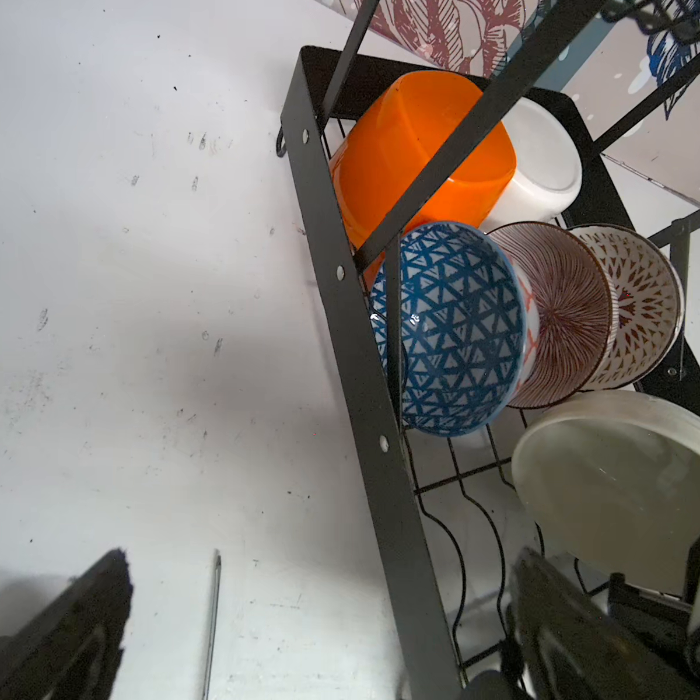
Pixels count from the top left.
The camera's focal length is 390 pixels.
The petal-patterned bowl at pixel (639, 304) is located 29 cm from the end effector's fingertips.
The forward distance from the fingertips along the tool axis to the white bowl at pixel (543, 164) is 27 cm.
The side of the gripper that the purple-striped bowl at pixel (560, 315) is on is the right.
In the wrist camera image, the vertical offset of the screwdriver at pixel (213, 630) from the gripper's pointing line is 13 cm down.
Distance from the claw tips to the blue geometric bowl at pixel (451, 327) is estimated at 17 cm.
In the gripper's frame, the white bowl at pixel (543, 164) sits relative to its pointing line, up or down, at 7 cm up.
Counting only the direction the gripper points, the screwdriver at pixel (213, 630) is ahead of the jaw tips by 6 cm.
